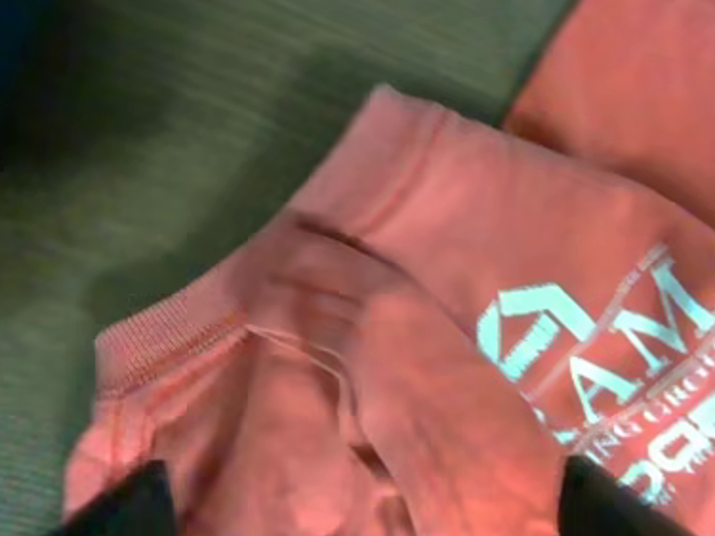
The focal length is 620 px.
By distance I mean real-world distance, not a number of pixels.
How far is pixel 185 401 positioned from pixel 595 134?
17.1 cm

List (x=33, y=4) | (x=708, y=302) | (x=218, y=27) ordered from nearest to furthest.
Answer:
(x=33, y=4)
(x=708, y=302)
(x=218, y=27)

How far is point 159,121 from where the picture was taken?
20.0 centimetres

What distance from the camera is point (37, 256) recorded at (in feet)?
0.618

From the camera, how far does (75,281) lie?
0.189m

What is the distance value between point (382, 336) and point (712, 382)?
0.108m

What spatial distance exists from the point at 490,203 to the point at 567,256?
2.8cm

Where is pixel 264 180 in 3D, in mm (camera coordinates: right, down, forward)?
(-30, -29, 204)

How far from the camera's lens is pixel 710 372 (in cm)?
18.9

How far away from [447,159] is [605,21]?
0.108 m

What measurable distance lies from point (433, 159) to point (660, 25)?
0.428 feet

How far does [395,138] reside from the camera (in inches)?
7.14

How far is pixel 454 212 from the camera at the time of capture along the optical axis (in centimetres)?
18.3

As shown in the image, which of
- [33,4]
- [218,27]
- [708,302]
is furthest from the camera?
[218,27]

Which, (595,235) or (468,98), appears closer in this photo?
(595,235)

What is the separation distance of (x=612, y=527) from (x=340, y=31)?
186mm

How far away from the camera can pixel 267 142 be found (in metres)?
0.206

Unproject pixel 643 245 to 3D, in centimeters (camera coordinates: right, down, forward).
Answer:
(8.7, -0.7, 18.5)

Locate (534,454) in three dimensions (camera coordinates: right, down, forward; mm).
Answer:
(53, 56, 184)

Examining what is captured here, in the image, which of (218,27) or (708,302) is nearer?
(708,302)

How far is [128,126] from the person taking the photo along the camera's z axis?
198mm

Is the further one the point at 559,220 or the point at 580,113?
the point at 580,113

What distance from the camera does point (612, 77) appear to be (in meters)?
0.233
